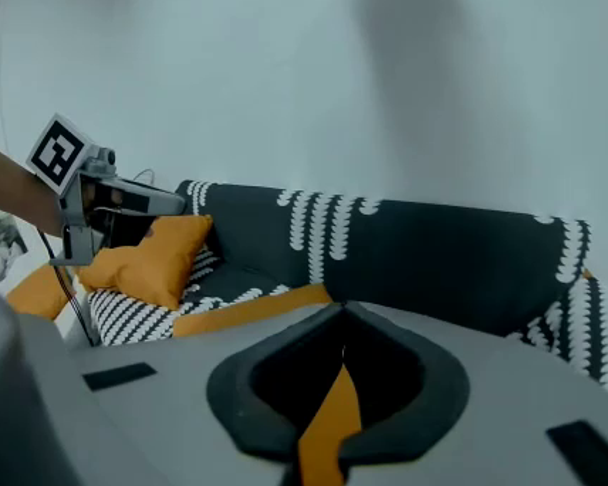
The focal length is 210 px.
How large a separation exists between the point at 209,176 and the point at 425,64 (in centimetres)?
90.8

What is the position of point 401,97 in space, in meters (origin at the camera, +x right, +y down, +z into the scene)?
(0.199, -0.303, 0.352)

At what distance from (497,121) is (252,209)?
2.376ft

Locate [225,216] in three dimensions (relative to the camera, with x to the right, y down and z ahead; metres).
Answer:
(-0.305, -0.093, 0.829)

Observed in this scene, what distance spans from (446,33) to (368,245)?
19.60 inches

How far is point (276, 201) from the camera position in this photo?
658 mm

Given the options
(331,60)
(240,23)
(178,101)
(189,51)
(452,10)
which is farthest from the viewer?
(178,101)

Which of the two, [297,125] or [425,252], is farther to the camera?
[297,125]

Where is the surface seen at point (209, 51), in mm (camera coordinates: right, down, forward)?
(-382, -654, 575)

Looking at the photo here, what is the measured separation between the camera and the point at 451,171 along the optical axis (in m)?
0.375

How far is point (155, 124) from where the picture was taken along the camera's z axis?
102.3 centimetres

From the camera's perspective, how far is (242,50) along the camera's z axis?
1.649 feet

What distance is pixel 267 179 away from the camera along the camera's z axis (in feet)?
2.339

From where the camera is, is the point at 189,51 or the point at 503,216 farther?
the point at 189,51

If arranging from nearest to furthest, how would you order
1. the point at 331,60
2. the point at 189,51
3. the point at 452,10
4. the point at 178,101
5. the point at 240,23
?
the point at 452,10
the point at 331,60
the point at 240,23
the point at 189,51
the point at 178,101

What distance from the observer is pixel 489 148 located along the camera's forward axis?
0.303 meters

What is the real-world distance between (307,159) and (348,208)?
0.190 meters

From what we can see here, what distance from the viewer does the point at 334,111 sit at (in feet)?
1.500

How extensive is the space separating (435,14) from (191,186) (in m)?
1.097

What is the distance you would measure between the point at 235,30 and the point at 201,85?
0.276 metres

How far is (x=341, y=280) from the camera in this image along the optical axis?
1.915 ft

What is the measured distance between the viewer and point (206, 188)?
0.894 meters
